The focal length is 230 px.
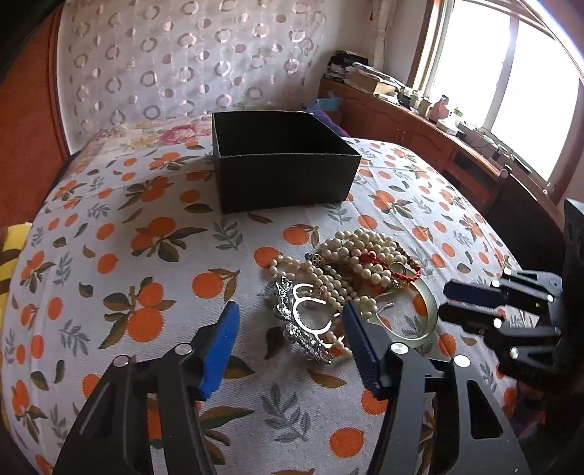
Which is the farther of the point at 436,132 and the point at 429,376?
the point at 436,132

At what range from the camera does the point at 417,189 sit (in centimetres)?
29.2

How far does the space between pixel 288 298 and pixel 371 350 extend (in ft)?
0.22

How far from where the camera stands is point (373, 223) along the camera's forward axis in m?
0.22

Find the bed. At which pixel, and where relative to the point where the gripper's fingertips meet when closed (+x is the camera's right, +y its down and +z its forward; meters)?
(146, 255), offset (-0.114, -0.029, 0.020)

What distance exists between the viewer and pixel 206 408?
9.4 centimetres

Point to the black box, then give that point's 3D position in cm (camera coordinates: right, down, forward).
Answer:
(281, 160), at (-0.8, -6.8, 16.6)

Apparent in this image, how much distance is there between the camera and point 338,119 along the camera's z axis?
1.70 metres

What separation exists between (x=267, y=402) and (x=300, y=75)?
7.557 feet

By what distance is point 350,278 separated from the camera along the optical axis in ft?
0.53

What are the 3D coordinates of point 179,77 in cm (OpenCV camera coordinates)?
(-92.9, -141.1, 127.6)

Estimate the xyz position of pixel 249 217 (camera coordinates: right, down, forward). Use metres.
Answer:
(-0.036, -0.027, 0.193)

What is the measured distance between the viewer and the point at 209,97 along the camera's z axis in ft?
5.08

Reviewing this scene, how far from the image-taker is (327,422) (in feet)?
0.32

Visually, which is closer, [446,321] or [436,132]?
[446,321]

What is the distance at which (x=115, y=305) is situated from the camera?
0.12 metres

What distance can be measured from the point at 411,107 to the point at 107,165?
194.5 cm

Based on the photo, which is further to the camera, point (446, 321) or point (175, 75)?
point (175, 75)

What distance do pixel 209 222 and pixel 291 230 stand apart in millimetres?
71
